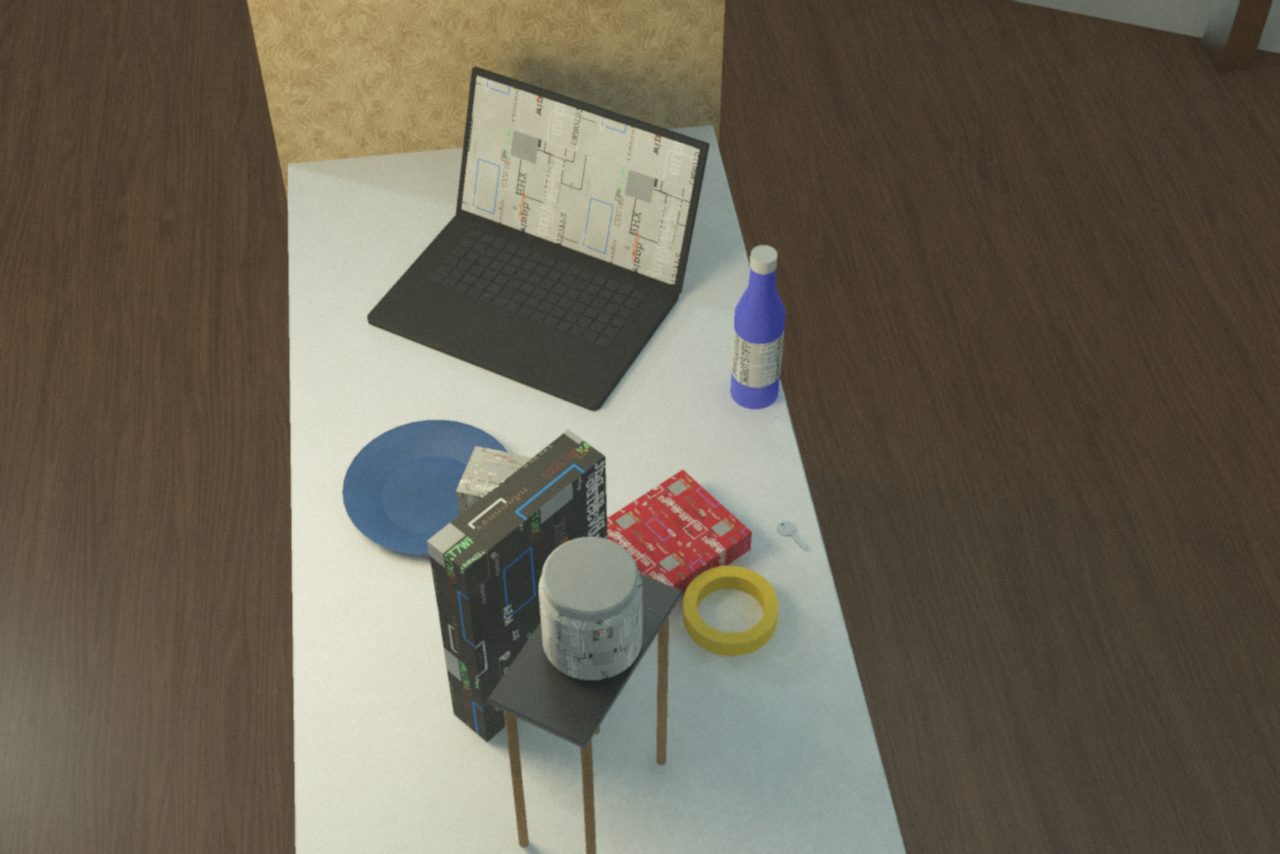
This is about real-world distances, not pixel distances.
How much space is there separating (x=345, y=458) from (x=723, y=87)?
1939 mm

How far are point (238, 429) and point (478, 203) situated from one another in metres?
0.990

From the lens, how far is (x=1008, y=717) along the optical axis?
107.45 inches

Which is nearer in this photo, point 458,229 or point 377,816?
point 377,816

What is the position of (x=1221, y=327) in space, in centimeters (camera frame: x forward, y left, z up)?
(329.5, -110.0, 18.8)

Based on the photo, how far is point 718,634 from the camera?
74.28 inches

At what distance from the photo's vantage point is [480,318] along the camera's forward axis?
7.295ft

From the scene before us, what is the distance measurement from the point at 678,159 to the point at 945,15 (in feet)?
6.516

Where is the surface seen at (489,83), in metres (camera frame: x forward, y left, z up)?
(2.249, 0.194, 0.444)

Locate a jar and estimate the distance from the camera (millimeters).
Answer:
(591,608), 1467 millimeters

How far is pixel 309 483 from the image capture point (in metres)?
2.059

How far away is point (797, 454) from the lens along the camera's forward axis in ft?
6.849

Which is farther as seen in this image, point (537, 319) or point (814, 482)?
point (814, 482)

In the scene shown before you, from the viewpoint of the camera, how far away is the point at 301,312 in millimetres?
2248

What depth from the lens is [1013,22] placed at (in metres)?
3.935

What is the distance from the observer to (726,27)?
12.874ft

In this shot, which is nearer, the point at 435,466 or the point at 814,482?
the point at 435,466

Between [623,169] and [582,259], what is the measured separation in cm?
14.5
